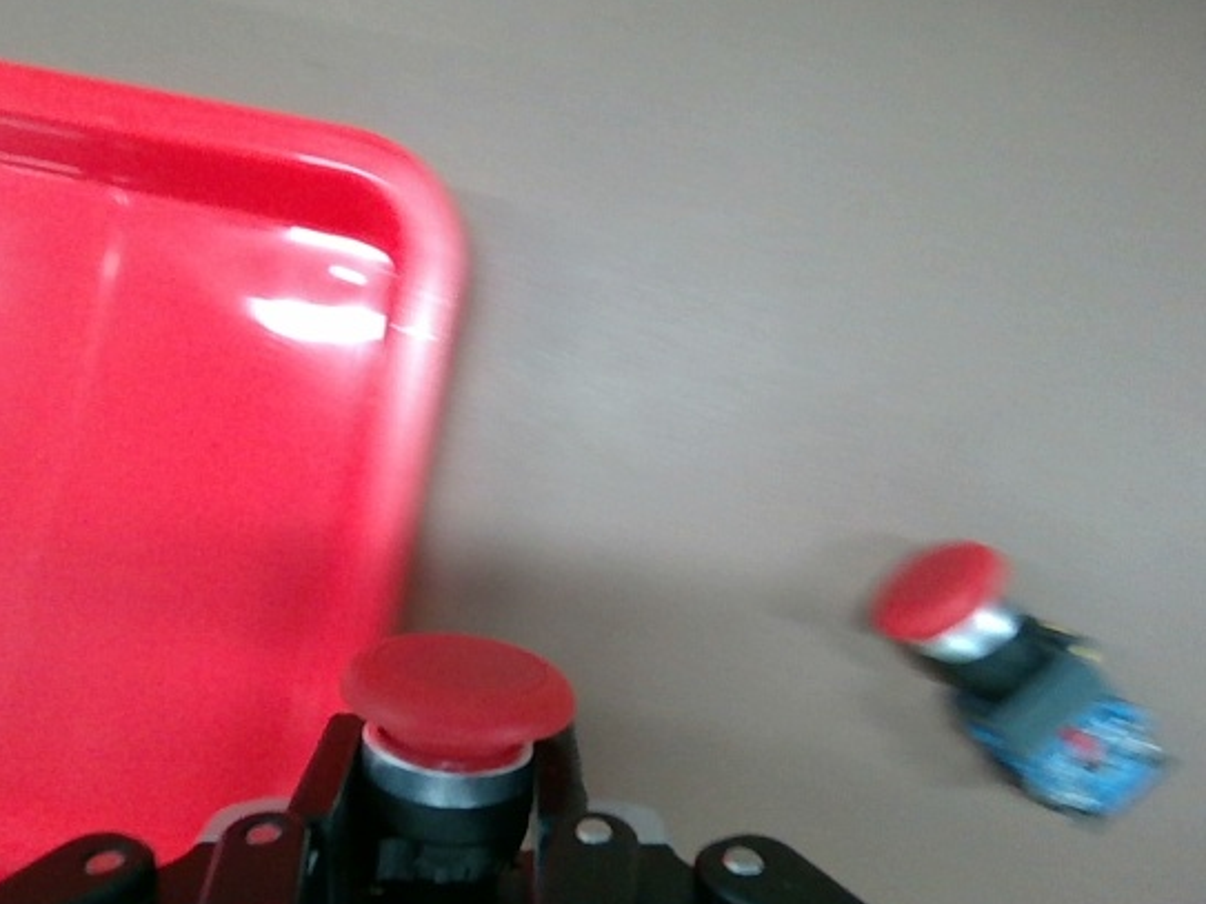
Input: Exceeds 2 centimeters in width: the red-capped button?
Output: Yes.
